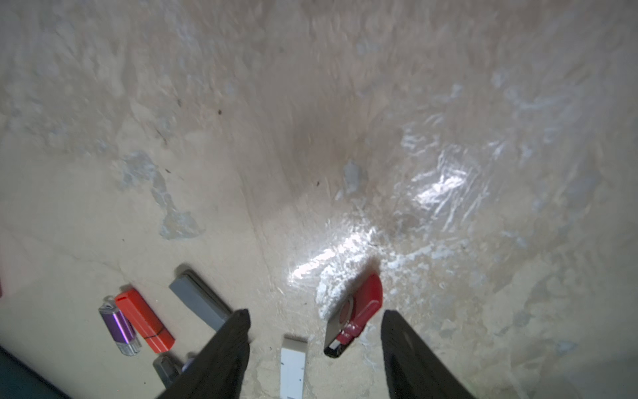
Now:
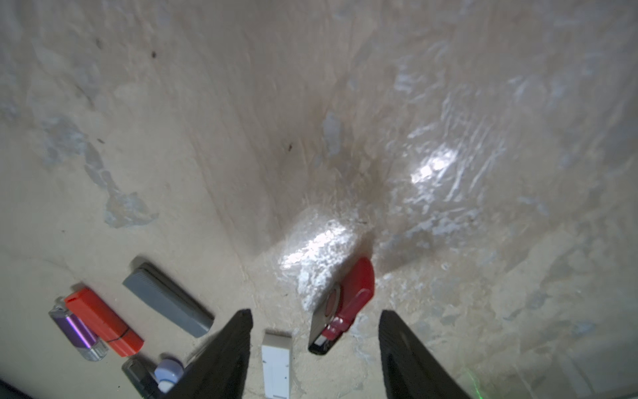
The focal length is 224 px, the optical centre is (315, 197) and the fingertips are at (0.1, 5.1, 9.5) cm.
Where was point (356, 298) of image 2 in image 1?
[367, 308]
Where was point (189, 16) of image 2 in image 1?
[250, 88]
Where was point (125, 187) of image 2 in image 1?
[181, 207]
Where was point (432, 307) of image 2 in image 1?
[431, 321]
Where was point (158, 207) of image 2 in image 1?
[205, 224]
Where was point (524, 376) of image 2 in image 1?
[517, 389]
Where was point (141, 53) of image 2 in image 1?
[210, 110]
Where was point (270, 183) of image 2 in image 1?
[300, 210]
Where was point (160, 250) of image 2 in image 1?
[202, 259]
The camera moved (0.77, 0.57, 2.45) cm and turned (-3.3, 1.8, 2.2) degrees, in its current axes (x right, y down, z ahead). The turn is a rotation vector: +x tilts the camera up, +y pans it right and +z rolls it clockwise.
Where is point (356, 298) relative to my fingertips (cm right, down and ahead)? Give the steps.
Same point in image 1: (367, 308)
Lens distortion: small
Corrected for the turn = (367, 308) rotated by (3.3, -1.8, -2.2) degrees = (362, 290)
Disparity in y = 290 - 298 = -8 px, too small to triangulate
Depth ≈ 9.8 cm
Right of the camera ≈ 1.8 cm
Down from the camera ≈ 4.1 cm
Offset = (right, down, depth) - fingertips = (1.8, 4.1, 9.8) - (0.1, 5.1, 9.5) = (1.7, -1.0, 0.3) cm
Is that point where the fingertips would close? maybe
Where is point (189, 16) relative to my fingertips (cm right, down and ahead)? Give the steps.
Same point in image 1: (250, 88)
Lens distortion: small
Corrected for the turn = (250, 88) rotated by (3.3, -1.8, -2.2) degrees = (236, 73)
Disparity in y = 73 - 16 = 57 px
Pixels from centre = 73 - 197 = -124 px
Depth = (focal length · move down - pixels from centre · move ahead) / disparity = (224 · 0.57 - (-124) · 2.45) / 57 = (127.68 - (-303.8)) / 57 = 431.48 / 57 = 7.6 cm
Right of the camera ≈ -4.3 cm
Down from the camera ≈ -5.7 cm
Offset = (right, down, depth) - fingertips = (-4.3, -5.7, 7.6) - (0.1, 5.1, 9.5) = (-4.4, -10.8, -1.9) cm
Is that point where the fingertips would close? no
